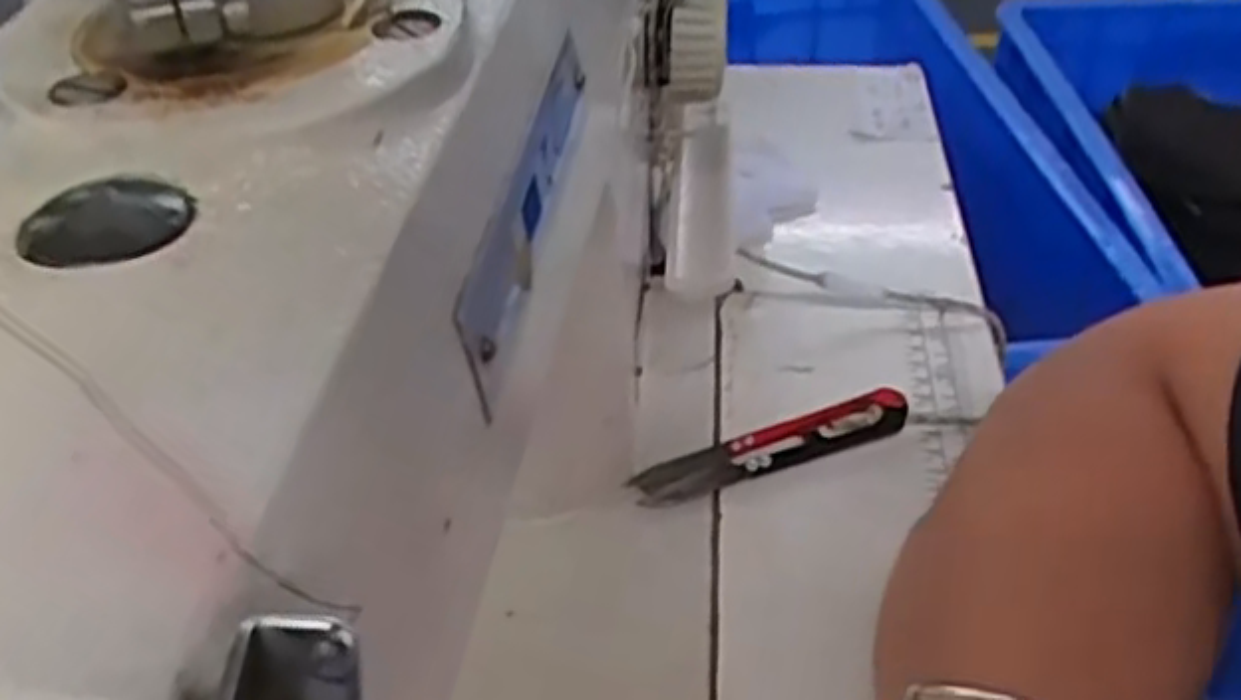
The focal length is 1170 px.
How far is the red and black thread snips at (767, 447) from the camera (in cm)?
43.8
